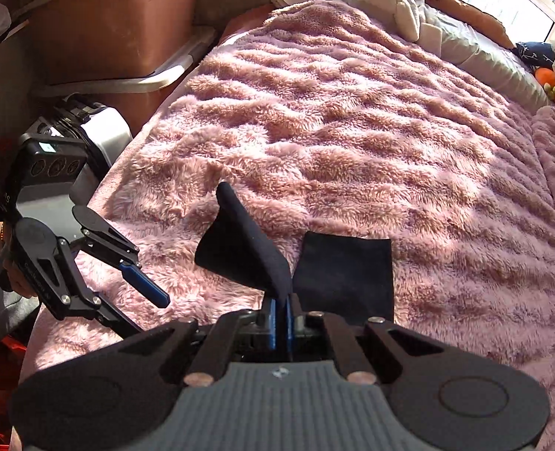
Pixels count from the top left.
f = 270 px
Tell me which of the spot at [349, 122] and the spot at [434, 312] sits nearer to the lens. spot at [434, 312]
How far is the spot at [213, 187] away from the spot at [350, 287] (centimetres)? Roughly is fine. 23
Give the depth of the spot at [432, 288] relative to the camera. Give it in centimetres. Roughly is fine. 31
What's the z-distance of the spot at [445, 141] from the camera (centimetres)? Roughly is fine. 46
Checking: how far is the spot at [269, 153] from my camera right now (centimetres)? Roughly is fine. 41
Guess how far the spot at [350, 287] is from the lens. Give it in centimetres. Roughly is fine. 31
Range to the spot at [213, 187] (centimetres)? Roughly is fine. 38
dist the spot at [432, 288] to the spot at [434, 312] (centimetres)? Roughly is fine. 3
